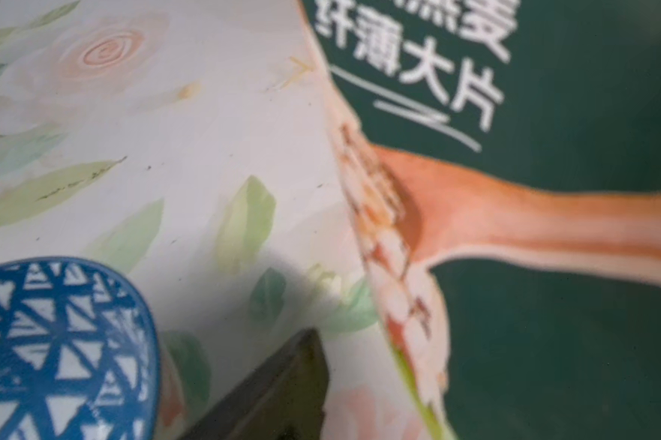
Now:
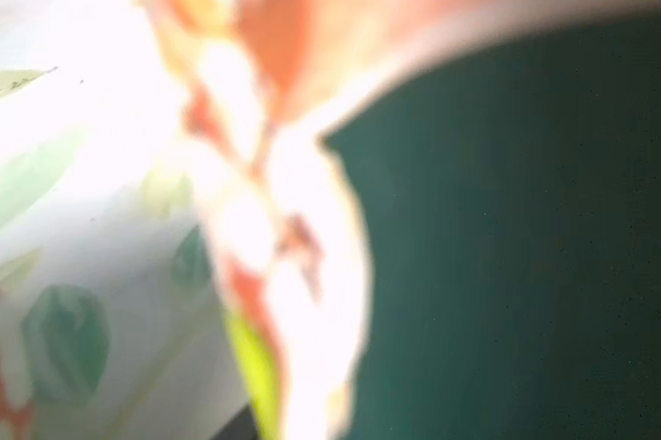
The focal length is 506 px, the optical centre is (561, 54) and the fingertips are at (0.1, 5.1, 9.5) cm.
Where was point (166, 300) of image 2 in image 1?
[249, 334]
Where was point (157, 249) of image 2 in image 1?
[235, 297]
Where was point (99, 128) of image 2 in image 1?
[170, 206]
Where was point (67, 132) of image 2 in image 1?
[146, 211]
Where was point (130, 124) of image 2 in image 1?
[195, 201]
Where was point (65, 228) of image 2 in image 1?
[160, 287]
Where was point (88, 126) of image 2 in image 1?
[162, 205]
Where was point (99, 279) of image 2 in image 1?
[195, 323]
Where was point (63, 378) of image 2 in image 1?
[181, 396]
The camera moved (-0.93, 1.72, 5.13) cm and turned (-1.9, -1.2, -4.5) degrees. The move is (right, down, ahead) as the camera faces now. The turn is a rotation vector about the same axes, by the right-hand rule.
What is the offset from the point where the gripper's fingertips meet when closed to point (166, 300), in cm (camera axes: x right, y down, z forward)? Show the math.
In image 1: (249, 334)
Lens distortion: small
Without the rotation = (249, 334) rotated by (1.9, 1.2, 4.5) degrees = (249, 285)
Shift in x = 249 - 166 = 83 px
Pixels from centre = 249 - 561 = -312 px
Depth = (focal length * move right - pixels from centre * move ahead) / shift = (506 * (-0.93) - (-312) * 5.13) / 83 = (-470.58 - (-1600.56)) / 83 = 1129.98 / 83 = 13.6 cm
Right of the camera ~ -10.7 cm
Down from the camera ~ 6.2 cm
Offset = (right, down, depth) - fingertips = (-10.7, 6.2, 13.6) - (0.1, 5.1, 9.5) = (-10.8, 1.1, 4.1) cm
Would the fingertips close on that exact spot? no
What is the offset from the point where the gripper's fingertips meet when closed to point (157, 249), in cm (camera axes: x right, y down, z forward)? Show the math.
In image 1: (235, 297)
Lens distortion: small
Without the rotation = (235, 297) rotated by (1.9, 1.2, 4.5) degrees = (237, 249)
Shift in x = 237 - 157 = 80 px
Pixels from centre = 237 - 561 = -324 px
Depth = (focal length * move right - pixels from centre * move ahead) / shift = (506 * (-0.93) - (-324) * 5.13) / 80 = (-470.58 - (-1662.12)) / 80 = 1191.54 / 80 = 14.9 cm
Right of the camera ~ -11.9 cm
Down from the camera ~ 5.4 cm
Offset = (right, down, depth) - fingertips = (-11.9, 5.4, 14.9) - (0.1, 5.1, 9.5) = (-12.0, 0.3, 5.4) cm
Would the fingertips close on that exact spot? no
